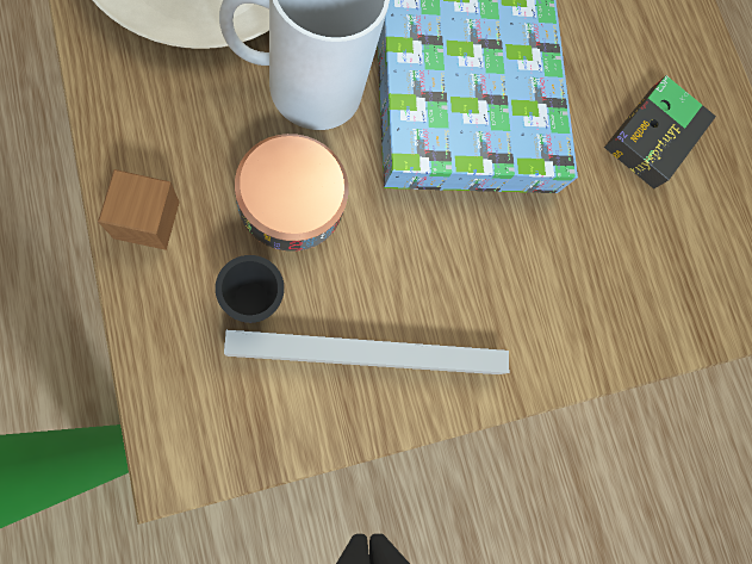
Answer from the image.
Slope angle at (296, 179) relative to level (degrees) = 0
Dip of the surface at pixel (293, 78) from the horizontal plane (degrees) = 90
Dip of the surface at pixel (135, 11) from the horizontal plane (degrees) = 22
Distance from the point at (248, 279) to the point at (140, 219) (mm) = 86
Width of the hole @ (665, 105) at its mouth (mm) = 11
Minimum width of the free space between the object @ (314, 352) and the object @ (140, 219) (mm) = 79
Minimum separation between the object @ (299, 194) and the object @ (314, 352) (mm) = 67
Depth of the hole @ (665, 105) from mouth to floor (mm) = 3
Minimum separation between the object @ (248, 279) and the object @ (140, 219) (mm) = 52
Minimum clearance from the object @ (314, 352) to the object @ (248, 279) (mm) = 7
